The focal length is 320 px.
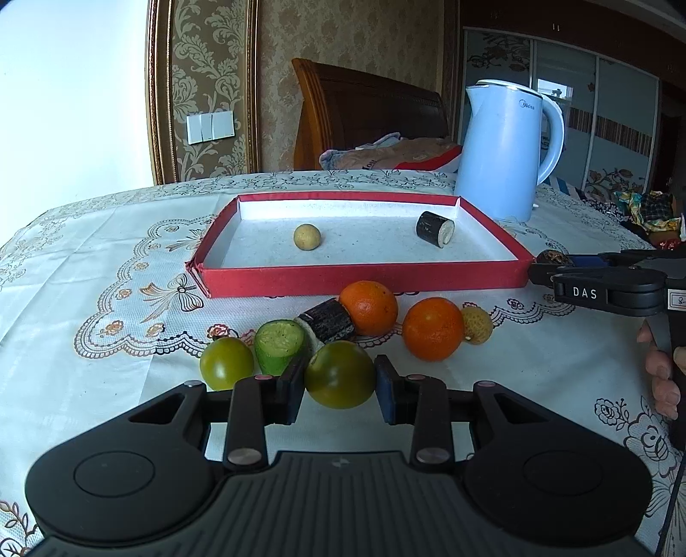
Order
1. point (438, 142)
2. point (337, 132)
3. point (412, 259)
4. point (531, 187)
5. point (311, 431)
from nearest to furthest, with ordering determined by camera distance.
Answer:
point (311, 431)
point (412, 259)
point (531, 187)
point (337, 132)
point (438, 142)

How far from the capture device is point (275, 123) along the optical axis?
1140 millimetres

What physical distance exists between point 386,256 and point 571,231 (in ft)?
1.32

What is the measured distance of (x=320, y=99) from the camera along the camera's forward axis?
114.6 centimetres

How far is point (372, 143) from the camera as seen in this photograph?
1.51m

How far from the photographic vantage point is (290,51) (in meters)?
1.04

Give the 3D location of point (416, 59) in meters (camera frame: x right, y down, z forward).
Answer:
(0.572, -1.670, 1.901)

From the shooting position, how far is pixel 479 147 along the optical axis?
0.46m

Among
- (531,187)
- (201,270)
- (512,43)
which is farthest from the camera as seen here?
(512,43)

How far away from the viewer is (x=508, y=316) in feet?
0.85

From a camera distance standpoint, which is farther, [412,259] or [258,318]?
[412,259]

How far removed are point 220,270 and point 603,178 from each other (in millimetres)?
3735

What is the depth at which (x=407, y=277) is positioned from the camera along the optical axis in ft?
0.89

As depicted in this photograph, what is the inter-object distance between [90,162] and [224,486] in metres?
0.96

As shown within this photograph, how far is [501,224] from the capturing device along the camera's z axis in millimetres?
454

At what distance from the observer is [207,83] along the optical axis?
788 mm

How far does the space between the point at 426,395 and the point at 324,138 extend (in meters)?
1.28

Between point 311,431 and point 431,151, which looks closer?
point 311,431

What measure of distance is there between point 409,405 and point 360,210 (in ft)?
1.18

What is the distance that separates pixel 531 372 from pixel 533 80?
377.0 cm

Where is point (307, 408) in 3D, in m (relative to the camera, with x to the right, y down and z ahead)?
(-0.019, 0.072, 0.179)

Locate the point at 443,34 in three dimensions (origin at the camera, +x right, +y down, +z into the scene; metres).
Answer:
(0.903, -2.182, 2.050)
